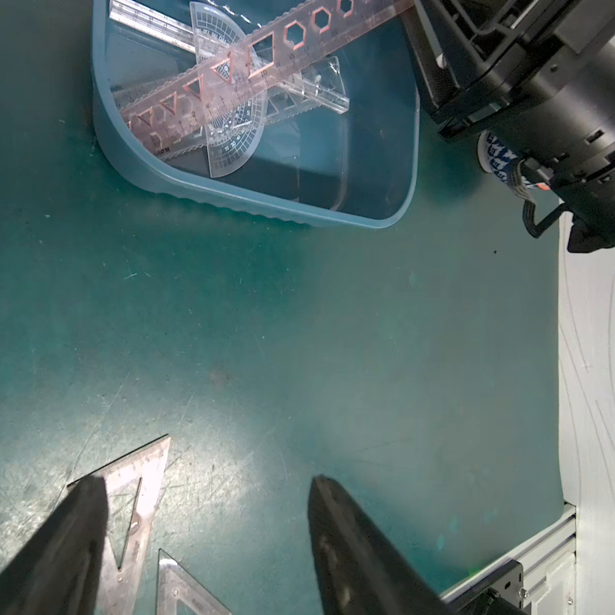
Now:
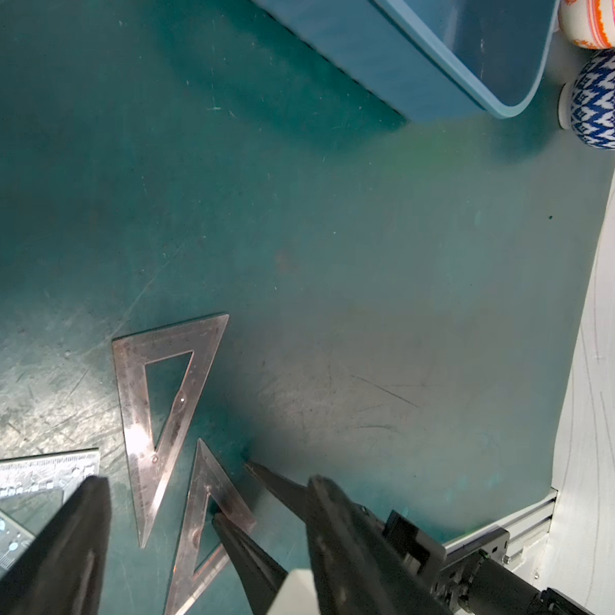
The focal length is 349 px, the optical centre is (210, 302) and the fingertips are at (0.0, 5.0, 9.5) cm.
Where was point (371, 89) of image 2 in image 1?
[271, 217]
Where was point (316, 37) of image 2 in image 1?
[210, 201]
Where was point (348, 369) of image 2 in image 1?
[303, 450]
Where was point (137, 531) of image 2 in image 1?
out of view
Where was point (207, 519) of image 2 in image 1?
out of view
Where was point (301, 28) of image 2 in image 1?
[195, 198]
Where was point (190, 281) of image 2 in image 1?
[131, 418]
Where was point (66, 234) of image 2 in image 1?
[16, 413]
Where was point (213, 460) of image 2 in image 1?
[176, 566]
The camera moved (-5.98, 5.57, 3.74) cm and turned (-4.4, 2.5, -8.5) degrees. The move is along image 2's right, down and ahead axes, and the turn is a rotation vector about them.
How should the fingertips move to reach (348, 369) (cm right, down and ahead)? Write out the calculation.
Match in image 1: (303, 450)
Lens distortion: small
Without the rotation = (303, 450) rotated by (4.4, -2.5, 8.5) degrees = (264, 429)
Shift in x = 264 - 348 = -84 px
Pixels from centre = 264 - 210 = 54 px
Depth = (focal length * move right - pixels from centre * move ahead) / shift = (349 * (-5.98) - 54 * 3.74) / (-84) = (-2087.02 - 201.96) / (-84) = -2288.98 / (-84) = 27.2 cm
Right of the camera ≈ 10.8 cm
Down from the camera ≈ 4.9 cm
Offset = (right, down, depth) - fingertips = (10.8, 4.9, 27.2) - (0.0, 5.0, 9.5) = (10.8, -0.1, 17.7) cm
Between the fingers? no
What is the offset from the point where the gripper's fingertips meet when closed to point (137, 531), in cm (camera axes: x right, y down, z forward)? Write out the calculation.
Match in image 1: out of view, so can't triangulate
Depth by eye ≈ 19.9 cm
Right of the camera ≈ -4.2 cm
Down from the camera ≈ 12.2 cm
Offset = (right, down, depth) - fingertips = (-4.2, 12.2, 19.9) - (0.0, 5.0, 9.5) = (-4.2, 7.2, 10.4) cm
Between the fingers? no
